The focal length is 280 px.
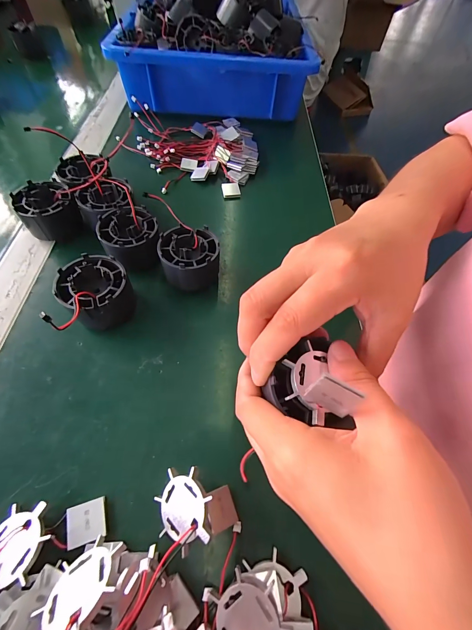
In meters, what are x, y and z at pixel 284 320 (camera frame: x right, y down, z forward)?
(0.024, 0.003, 0.138)

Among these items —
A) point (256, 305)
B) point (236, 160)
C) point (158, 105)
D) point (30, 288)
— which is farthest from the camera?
point (158, 105)

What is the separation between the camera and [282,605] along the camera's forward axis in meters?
0.150

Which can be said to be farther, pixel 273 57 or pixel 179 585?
pixel 273 57

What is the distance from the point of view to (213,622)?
14.4 centimetres

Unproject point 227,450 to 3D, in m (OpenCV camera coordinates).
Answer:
(-0.006, 0.093, 0.190)

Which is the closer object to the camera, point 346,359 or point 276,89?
point 346,359

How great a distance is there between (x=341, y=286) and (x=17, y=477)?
0.226 meters

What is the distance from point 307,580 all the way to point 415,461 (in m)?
0.110

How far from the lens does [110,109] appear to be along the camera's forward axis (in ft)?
1.411

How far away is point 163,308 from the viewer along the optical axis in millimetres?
247

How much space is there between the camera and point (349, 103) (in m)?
1.985

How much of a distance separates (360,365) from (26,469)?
215 mm

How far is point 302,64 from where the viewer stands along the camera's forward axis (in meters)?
0.368

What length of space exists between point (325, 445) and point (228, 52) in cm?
46.6

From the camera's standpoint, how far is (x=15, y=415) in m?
0.195

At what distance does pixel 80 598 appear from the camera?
0.405 ft

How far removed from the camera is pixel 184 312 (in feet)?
0.804

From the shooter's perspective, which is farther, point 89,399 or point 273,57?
point 273,57

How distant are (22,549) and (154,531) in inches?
2.66

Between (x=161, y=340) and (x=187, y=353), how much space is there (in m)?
0.025

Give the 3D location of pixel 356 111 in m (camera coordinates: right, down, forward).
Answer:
(0.888, -1.491, 2.036)

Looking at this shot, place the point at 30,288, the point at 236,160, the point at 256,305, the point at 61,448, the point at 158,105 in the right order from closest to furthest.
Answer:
the point at 256,305, the point at 61,448, the point at 30,288, the point at 236,160, the point at 158,105
